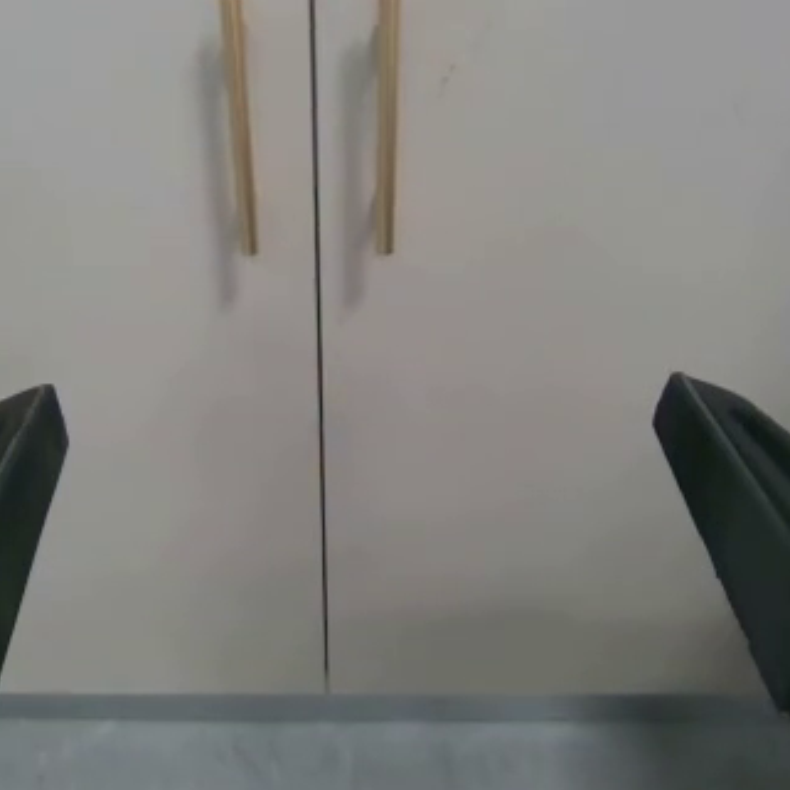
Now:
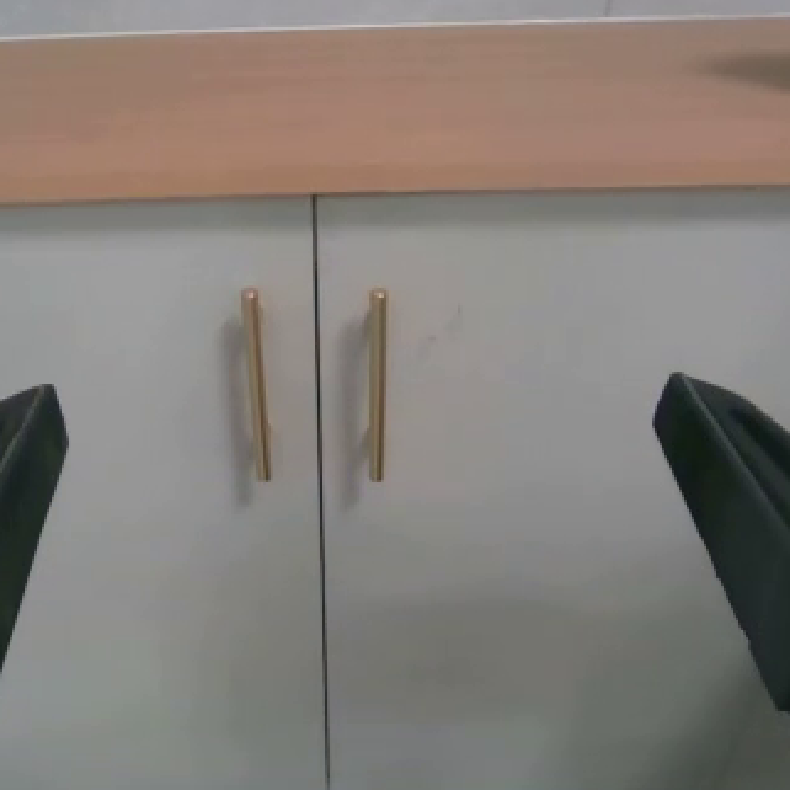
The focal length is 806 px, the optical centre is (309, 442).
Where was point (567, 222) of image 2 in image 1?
out of view
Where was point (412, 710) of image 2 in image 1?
[422, 581]
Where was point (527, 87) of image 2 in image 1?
out of view
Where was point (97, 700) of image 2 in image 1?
[64, 568]
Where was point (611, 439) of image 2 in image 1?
[661, 210]
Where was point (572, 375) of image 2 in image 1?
[617, 118]
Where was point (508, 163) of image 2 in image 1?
out of view
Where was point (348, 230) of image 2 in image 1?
out of view
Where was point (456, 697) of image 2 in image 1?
[473, 565]
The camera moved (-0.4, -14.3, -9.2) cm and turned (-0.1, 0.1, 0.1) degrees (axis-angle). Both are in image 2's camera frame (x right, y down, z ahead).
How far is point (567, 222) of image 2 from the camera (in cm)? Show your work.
Match in image 1: out of view, so can't triangulate
Depth by eye ≈ 49.2 cm
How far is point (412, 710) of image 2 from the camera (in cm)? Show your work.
Match in image 1: (422, 581)
Lens distortion: small
Without the rotation = (422, 581) rotated by (0.1, -0.1, -0.1) degrees = (421, 579)
Parallax in y = 579 - 710 = -131 px
Pixels from centre = 579 - 442 = 137 px
Depth = (focal length * move down - pixels from centre * move ahead) / parallax = (806 * (-14.3) - 137 * (-9.2)) / (-131) = (-11525.8 - (-1260.4)) / (-131) = -10265.4 / (-131) = 78.4 cm
